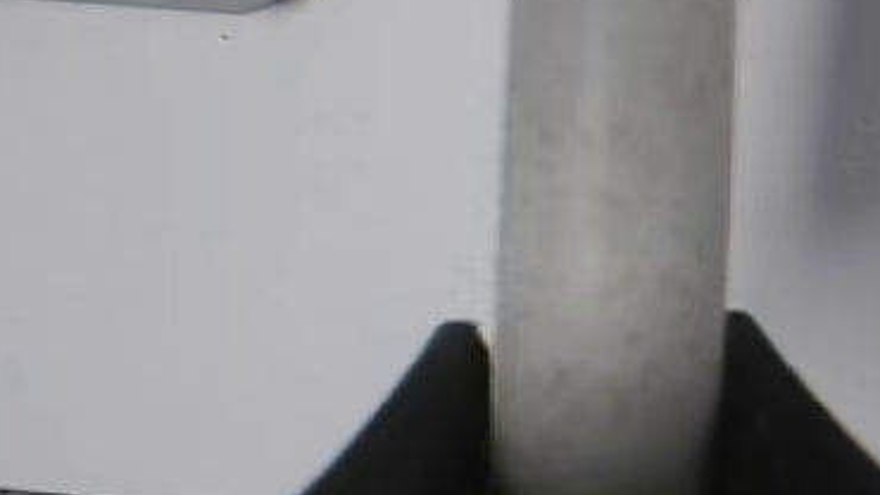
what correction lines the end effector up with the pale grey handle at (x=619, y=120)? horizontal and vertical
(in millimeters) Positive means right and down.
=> [2, -41]
